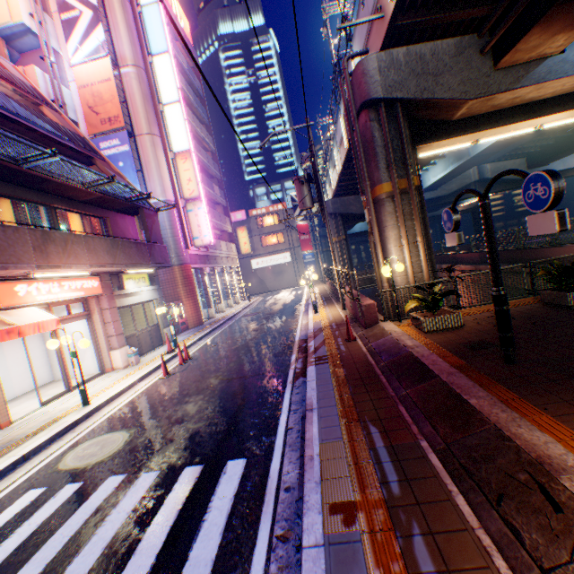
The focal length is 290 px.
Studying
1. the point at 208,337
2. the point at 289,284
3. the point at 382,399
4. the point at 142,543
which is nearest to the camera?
the point at 142,543

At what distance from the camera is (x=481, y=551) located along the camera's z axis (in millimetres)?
2529

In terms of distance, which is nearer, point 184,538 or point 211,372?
point 184,538

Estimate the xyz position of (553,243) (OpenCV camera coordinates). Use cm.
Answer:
(1355, -221, 1458)

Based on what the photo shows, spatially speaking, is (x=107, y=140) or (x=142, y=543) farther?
(x=107, y=140)

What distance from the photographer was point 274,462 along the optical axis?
15.1 ft

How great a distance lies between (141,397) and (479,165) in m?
38.2

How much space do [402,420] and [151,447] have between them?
490 cm

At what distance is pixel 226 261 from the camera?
30.3 meters

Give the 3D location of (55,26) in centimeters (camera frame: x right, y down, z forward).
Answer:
(-1547, -1739, 1916)

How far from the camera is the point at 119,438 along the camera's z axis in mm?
6492

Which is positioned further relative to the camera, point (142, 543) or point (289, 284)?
point (289, 284)

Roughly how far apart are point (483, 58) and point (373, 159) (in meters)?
4.45

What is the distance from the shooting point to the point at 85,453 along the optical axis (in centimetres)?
612

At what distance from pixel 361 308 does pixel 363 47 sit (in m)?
10.1

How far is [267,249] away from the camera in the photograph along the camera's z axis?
4462cm

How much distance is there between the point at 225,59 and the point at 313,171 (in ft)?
248

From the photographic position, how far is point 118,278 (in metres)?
13.2

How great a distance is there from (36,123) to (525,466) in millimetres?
17746

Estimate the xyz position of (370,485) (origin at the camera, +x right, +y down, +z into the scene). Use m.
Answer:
(1.02, 2.41, 3.48)

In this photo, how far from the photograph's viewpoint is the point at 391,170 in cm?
1019

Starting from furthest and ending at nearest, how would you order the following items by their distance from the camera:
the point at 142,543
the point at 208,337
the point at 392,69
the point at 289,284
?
the point at 289,284 → the point at 208,337 → the point at 392,69 → the point at 142,543

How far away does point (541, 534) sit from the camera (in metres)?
2.46
